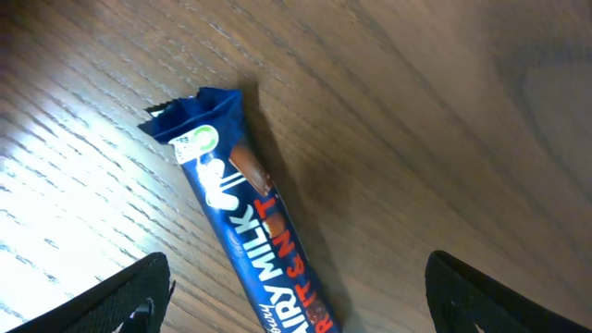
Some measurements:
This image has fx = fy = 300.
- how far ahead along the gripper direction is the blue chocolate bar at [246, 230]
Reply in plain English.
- Depth-wise, along the approach, the blue chocolate bar at [246, 230] lies in front of the fingers by 2.5 cm.
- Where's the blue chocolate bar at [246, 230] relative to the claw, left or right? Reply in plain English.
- The blue chocolate bar at [246, 230] is positioned to the gripper's left.
